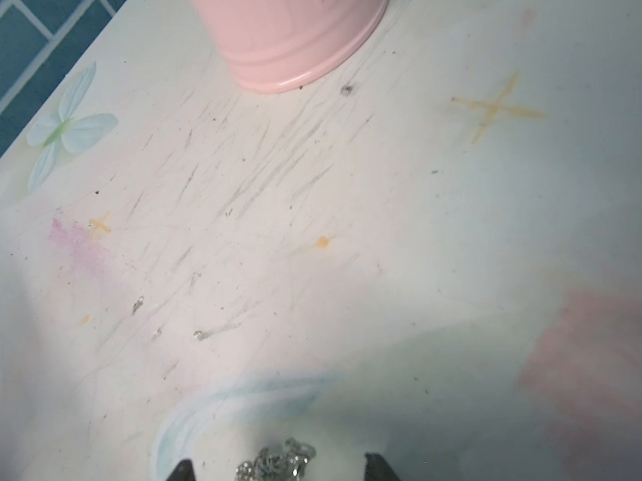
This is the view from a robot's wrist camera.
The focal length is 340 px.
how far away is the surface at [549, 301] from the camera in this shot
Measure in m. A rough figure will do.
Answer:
0.11 m
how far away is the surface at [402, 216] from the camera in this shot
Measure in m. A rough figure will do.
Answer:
0.13 m
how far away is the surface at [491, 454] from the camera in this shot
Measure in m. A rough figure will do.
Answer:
0.09 m
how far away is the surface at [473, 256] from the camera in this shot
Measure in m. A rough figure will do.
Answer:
0.12 m
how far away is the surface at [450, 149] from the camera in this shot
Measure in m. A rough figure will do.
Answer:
0.14 m
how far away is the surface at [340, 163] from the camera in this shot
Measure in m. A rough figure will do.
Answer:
0.15 m
